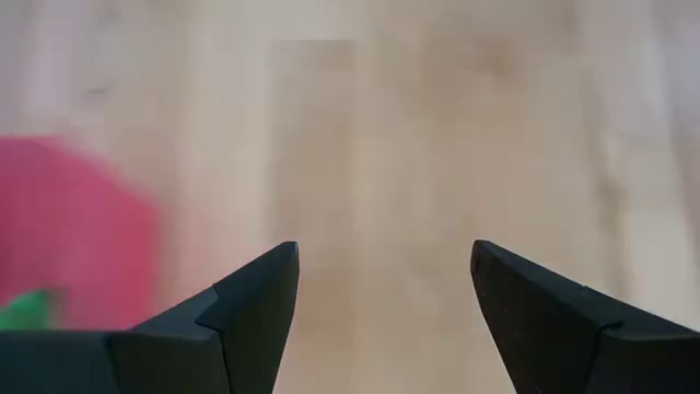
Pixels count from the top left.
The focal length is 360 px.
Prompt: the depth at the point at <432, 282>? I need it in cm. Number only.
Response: 18.9

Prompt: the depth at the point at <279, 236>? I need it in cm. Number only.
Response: 19.2

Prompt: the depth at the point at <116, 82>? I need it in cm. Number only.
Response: 20.6

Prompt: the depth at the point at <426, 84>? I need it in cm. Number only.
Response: 20.8

